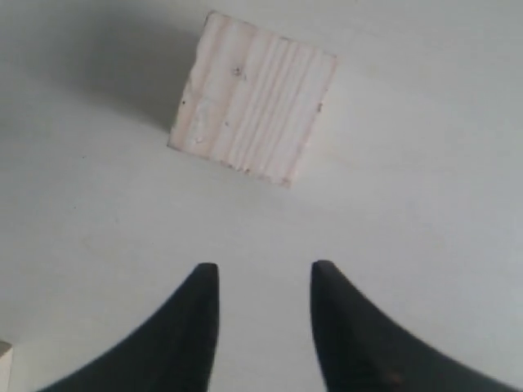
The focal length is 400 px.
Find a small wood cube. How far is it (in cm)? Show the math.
Position in the image: (257, 87)
Opposite edges: (228, 166), (275, 33)
Apparent size = √((275 − 228)² + (166 − 33)²) = 141 px
Actual size ≈ 4.9 cm
Depth = focal length × actual size / apparent size = 400 × 4.9 / 141 = 13.9 cm
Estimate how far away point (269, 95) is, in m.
0.142
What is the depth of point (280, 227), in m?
0.196
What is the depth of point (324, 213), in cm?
19.5
